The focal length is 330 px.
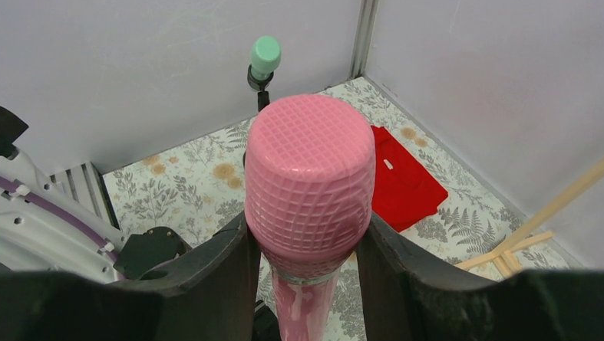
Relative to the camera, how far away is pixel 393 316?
79mm

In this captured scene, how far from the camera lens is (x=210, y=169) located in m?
0.729

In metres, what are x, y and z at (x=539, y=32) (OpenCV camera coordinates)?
(0.393, -0.228, 0.532)

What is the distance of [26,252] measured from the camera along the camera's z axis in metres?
0.305

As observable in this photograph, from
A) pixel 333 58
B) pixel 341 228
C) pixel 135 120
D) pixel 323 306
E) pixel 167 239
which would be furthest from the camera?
pixel 333 58

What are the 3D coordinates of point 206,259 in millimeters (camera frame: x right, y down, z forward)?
(-25, 23, 87)

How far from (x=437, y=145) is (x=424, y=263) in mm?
780

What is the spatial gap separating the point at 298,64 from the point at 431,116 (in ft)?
1.180

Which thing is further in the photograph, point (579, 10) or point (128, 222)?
point (128, 222)

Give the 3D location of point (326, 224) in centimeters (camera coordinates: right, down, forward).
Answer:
(0.7, 1.6, 9.8)

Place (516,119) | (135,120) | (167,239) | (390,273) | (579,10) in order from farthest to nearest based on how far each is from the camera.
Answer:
(135,120), (516,119), (579,10), (167,239), (390,273)

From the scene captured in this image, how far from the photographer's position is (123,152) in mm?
761

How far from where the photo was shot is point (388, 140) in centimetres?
77.1

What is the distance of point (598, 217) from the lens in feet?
1.870

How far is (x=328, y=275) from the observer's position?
0.427ft

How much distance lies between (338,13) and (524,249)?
2.166 ft

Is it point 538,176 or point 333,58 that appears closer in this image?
point 538,176

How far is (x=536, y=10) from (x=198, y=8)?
0.582 m

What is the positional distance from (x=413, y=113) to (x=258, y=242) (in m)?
0.819

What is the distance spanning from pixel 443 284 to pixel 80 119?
75.7cm

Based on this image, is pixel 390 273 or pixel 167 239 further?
pixel 167 239

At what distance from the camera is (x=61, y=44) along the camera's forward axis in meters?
0.546

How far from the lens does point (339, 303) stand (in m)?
0.565
